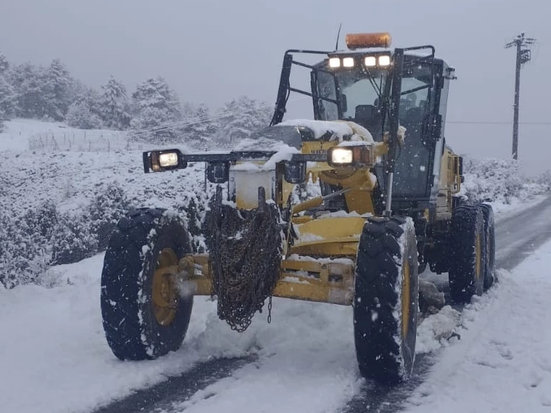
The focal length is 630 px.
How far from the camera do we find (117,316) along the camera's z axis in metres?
4.58

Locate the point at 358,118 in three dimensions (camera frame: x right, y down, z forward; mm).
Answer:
(926, -978, 7071)

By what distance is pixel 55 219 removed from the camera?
14.3 meters

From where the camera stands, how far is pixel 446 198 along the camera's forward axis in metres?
8.56

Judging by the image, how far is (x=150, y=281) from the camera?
474 cm

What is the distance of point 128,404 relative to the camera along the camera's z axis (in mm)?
3911

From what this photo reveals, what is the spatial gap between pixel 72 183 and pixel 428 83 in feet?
55.3

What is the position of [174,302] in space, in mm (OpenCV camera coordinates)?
(-814, 774, 5009)

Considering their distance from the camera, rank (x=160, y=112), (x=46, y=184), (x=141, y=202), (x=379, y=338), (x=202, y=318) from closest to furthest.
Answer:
(x=379, y=338)
(x=202, y=318)
(x=141, y=202)
(x=46, y=184)
(x=160, y=112)

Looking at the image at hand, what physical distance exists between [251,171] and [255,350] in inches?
61.3

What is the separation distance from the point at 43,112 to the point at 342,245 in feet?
161

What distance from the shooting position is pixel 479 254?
7.78 meters

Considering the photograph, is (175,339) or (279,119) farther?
(279,119)

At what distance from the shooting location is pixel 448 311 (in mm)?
6303

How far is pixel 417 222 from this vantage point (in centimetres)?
737

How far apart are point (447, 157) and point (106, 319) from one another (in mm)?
5468

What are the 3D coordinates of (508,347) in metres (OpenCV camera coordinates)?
(1.98, 1.20, 5.46)

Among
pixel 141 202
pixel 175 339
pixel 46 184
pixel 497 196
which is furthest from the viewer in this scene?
pixel 497 196

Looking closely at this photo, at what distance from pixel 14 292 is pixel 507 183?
28.8m

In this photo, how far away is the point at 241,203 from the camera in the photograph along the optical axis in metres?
4.60

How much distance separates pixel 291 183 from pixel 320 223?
45cm

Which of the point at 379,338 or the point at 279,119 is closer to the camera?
the point at 379,338

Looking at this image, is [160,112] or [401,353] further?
[160,112]
